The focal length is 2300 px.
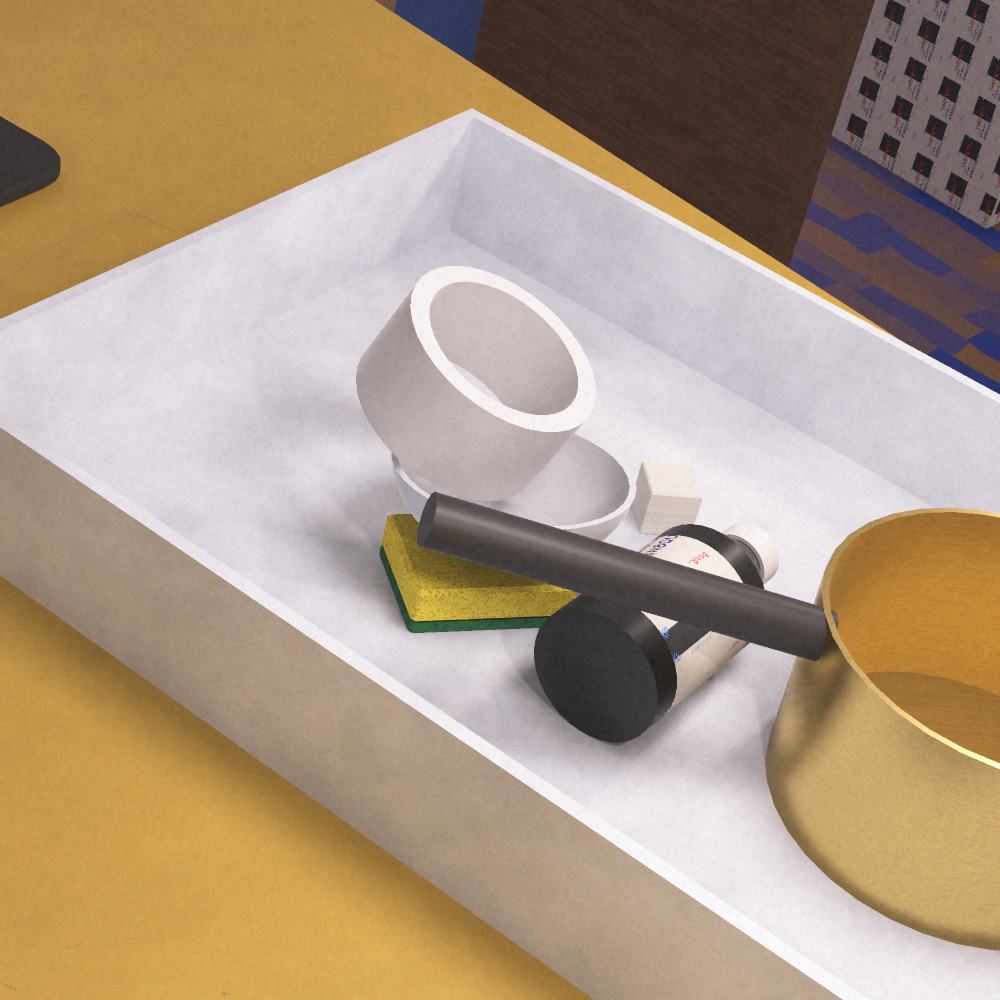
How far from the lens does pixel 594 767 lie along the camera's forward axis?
963 mm

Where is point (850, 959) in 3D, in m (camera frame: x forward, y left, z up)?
(0.905, -0.138, -0.181)

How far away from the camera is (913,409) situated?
1.15m

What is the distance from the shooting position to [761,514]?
3.713 feet

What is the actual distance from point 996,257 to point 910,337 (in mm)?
321

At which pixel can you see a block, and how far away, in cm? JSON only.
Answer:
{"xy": [665, 497], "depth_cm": 108.6}

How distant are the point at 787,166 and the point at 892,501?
4.478ft

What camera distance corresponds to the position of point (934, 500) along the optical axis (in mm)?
1165

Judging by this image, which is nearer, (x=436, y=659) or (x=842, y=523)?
(x=436, y=659)

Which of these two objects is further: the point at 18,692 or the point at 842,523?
the point at 842,523

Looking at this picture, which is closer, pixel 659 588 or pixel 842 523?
pixel 659 588

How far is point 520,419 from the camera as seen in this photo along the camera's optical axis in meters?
0.97

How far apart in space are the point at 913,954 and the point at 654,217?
17.42 inches

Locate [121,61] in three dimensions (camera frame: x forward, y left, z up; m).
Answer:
(1.373, 0.226, 0.261)

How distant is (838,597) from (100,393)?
360 millimetres

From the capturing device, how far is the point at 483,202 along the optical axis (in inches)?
49.81

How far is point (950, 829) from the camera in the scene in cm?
89.1

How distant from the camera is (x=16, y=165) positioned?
1.24 metres
